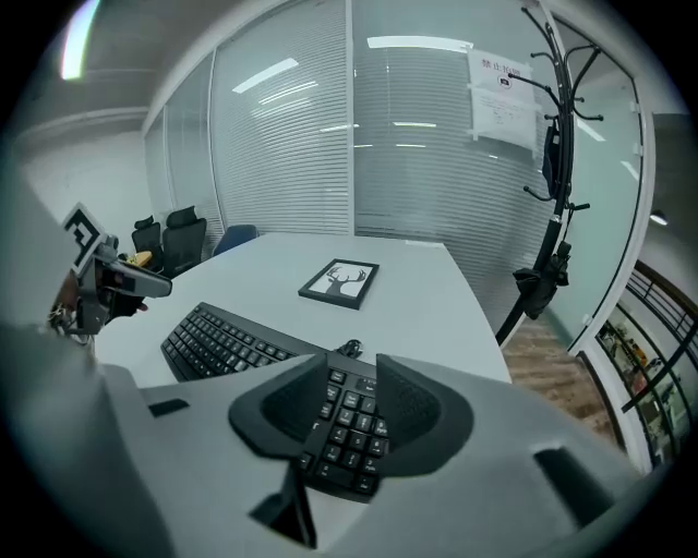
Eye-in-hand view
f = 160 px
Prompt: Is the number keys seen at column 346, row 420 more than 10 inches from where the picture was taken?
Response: No.

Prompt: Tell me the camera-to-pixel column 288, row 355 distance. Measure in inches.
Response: 8 inches.

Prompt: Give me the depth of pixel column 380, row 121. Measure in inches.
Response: 22 inches.

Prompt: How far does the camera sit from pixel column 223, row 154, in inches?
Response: 32 inches.

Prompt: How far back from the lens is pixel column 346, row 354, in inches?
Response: 8 inches.

